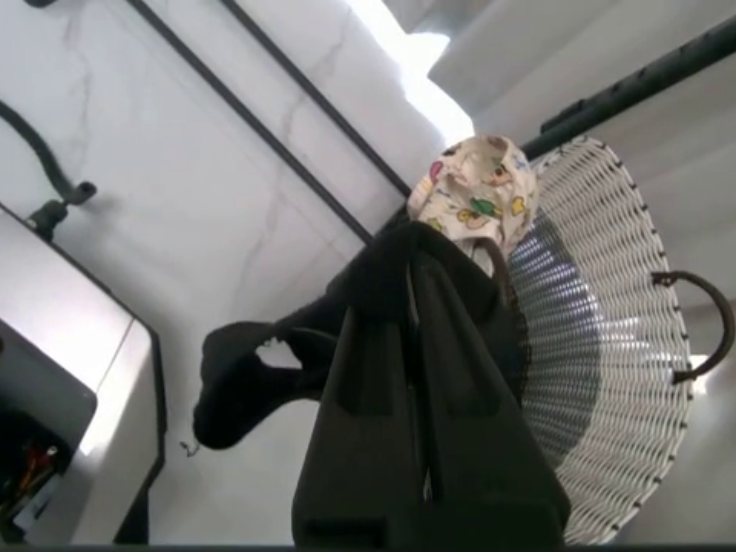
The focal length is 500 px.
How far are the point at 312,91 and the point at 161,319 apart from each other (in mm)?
543

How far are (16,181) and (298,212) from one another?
469 millimetres

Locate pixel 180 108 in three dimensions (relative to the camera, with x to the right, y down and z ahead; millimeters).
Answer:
(-345, -308, 899)

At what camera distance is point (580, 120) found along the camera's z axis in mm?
596

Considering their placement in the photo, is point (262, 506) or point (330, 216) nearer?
point (262, 506)

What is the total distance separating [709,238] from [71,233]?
112.5cm

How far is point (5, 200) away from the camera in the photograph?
74.8 cm

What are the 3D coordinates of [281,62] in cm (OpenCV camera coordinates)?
(-17.6, -43.4, 99.8)

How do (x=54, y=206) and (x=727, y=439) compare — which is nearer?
(x=54, y=206)

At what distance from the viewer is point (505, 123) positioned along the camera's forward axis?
1032 mm

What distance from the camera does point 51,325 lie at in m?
0.540

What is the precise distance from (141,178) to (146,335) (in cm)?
38.1

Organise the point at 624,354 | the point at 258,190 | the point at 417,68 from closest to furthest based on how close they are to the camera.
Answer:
the point at 624,354 → the point at 258,190 → the point at 417,68

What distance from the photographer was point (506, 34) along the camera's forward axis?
90.8 centimetres

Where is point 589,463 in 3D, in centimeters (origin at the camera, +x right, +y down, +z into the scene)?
(30.8, 26.2, 69.8)

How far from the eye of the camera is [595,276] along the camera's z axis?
2.580ft

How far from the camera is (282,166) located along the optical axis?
0.970 meters

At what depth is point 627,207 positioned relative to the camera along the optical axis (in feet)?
2.348

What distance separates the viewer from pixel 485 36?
934mm

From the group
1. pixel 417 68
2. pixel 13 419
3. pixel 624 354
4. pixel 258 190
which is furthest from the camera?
pixel 417 68

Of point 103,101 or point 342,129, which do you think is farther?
point 342,129

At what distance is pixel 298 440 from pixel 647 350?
1.944ft

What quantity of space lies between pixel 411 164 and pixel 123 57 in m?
0.597
